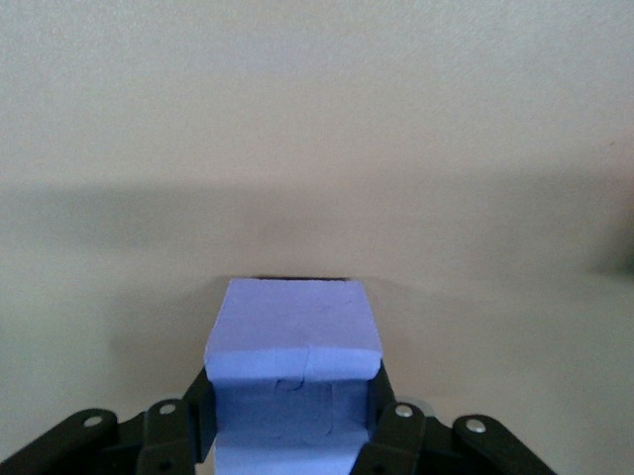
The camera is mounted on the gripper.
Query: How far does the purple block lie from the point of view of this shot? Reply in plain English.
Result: The camera is 0.138 meters from the purple block.
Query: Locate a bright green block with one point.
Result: No bright green block in view, so I can't say.
